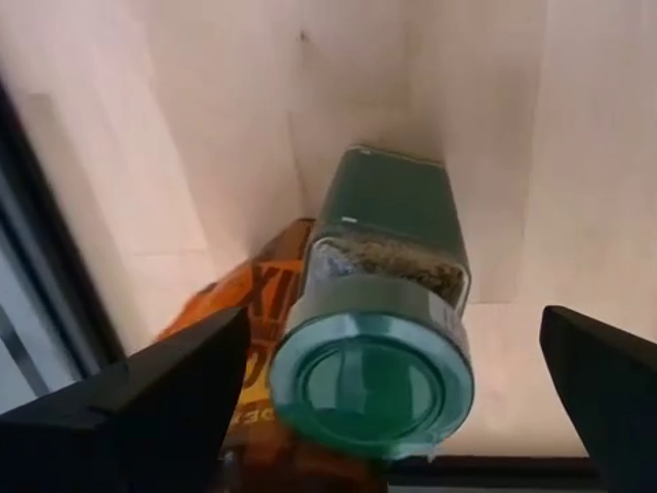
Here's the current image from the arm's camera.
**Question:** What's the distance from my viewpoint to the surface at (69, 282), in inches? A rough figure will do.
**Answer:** Approximately 9 inches.

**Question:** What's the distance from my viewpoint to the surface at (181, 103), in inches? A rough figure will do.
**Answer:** Approximately 7 inches.

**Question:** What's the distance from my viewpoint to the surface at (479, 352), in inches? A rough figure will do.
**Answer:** Approximately 9 inches.

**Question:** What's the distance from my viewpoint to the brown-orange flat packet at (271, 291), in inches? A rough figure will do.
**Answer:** Approximately 6 inches.

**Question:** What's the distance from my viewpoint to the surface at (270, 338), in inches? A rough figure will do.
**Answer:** Approximately 6 inches.

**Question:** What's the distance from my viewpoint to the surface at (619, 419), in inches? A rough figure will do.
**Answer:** Approximately 3 inches.

